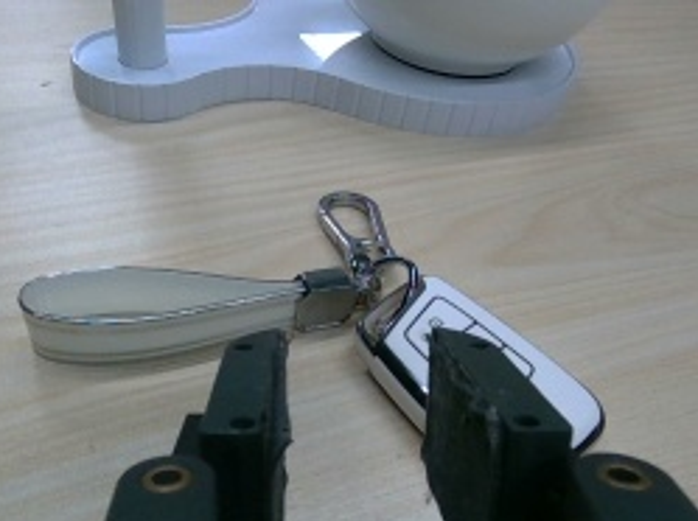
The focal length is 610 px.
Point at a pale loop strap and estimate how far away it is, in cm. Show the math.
Position in the image: (121, 315)
Endpoints: (27, 320), (354, 297)
Span in the image = √((354 − 27)² + (320 − 297)²) = 328 px
Actual span ≈ 8.6 cm
Depth = focal length × actual span ÷ span in the image = 610 × 8.6 ÷ 328 = 16.0 cm
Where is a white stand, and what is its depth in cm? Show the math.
Position in the image: (292, 49)
Endpoints: (74, 52), (572, 76)
Span in the image = √((572 − 74)² + (76 − 52)²) = 499 px
Actual span ≈ 22.4 cm
Depth = focal length × actual span ÷ span in the image = 610 × 22.4 ÷ 499 = 27.4 cm
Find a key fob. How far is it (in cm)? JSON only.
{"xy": [396, 326], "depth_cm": 16.2}
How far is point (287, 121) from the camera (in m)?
0.255
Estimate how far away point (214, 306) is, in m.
0.159
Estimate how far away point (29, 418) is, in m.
0.147
